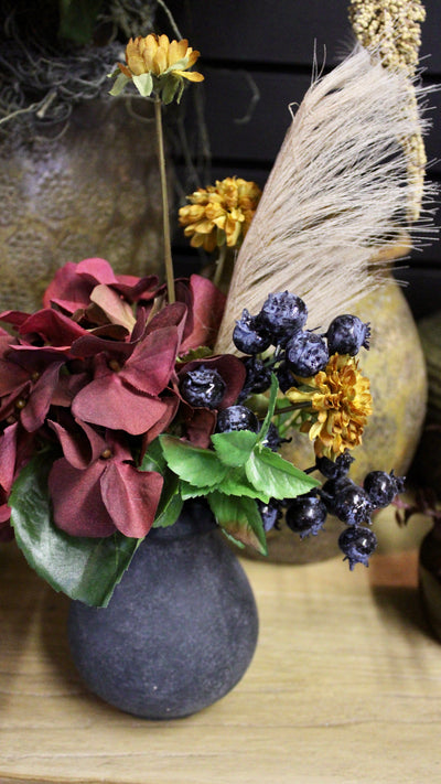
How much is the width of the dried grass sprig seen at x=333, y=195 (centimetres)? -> 8.4cm
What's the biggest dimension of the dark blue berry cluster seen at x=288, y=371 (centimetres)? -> 13.5cm
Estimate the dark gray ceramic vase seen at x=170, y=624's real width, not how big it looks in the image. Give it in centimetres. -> 10.9cm
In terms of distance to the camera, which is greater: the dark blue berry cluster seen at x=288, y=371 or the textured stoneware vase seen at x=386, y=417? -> the textured stoneware vase
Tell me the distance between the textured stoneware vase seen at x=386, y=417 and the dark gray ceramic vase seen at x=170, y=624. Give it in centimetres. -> 21.3cm
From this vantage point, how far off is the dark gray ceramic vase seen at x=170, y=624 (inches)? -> 23.5in
